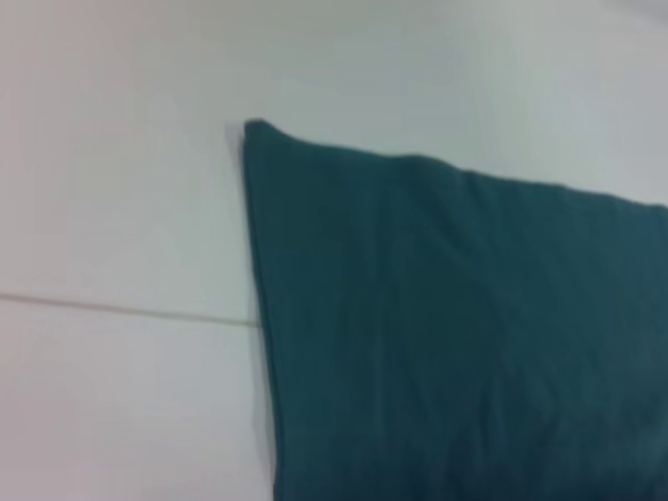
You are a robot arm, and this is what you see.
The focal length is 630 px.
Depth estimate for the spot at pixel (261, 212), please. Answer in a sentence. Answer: The distance from the camera to the spot at pixel (261, 212) is 37.1 cm.
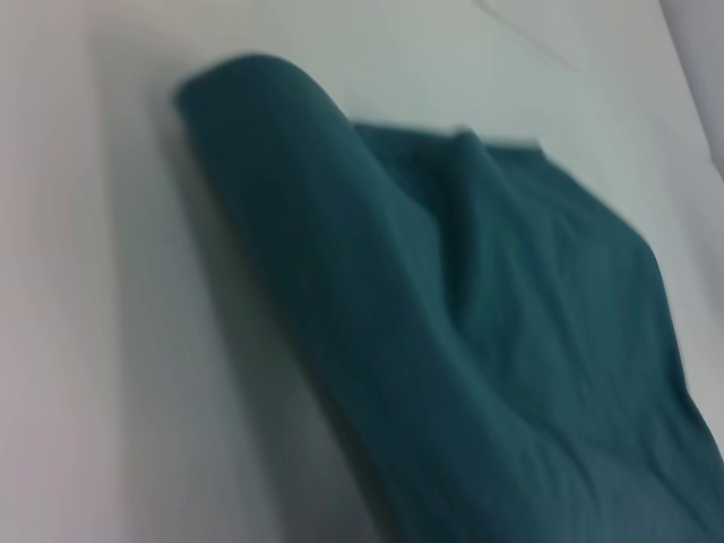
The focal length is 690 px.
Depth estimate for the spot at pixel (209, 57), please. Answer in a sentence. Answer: The distance from the camera to the spot at pixel (209, 57) is 25.0 cm.
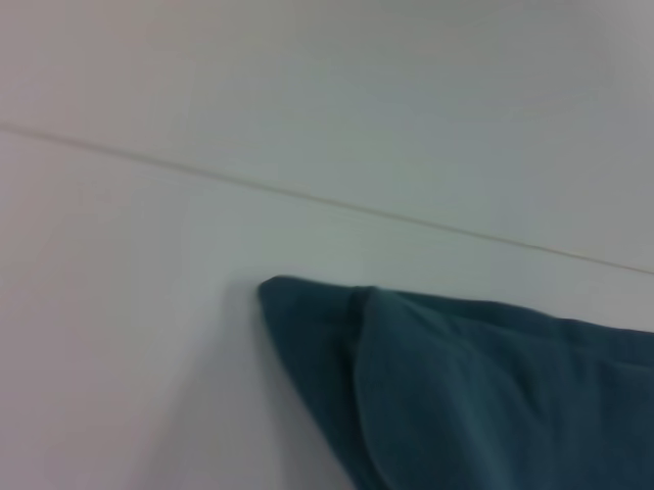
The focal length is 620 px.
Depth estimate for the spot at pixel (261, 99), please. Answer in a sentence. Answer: The distance from the camera to the spot at pixel (261, 99) is 37.7 cm.
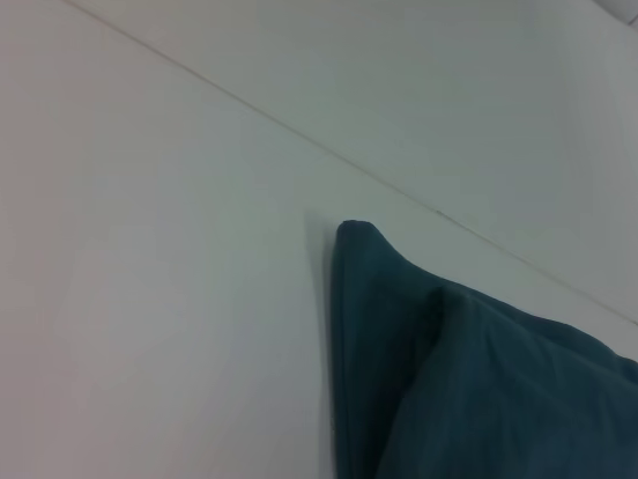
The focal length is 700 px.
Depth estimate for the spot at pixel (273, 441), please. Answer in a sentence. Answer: The distance from the camera to the spot at pixel (273, 441) is 20.5 cm.
